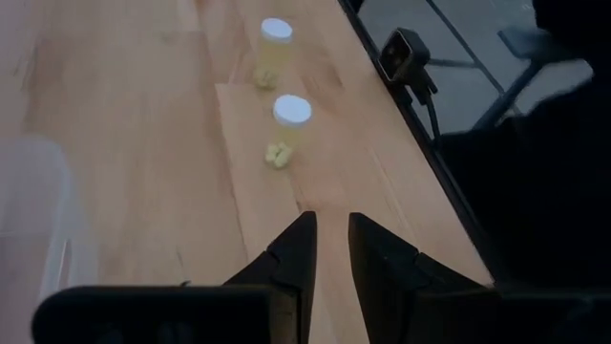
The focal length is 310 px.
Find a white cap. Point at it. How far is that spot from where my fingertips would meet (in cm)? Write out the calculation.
Where the fingertips would meet: at (336, 230), depth ≈ 11.0 cm
White cap: at (291, 106), depth ≈ 21.4 cm
Forward = object depth - fingertip depth = 21.4 - 11.0 = 10.4 cm
Right of the fingertips ≈ -2.1 cm
Down from the fingertips ≈ -6.7 cm
Total distance = sqrt(forward^2 + right^2 + down^2) = sqrt(10.4^2 + (-2.1)^2 + (-6.7)^2) = 12.5 cm
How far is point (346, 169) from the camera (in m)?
0.278
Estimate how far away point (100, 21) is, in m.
0.289
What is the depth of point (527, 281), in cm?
26.5
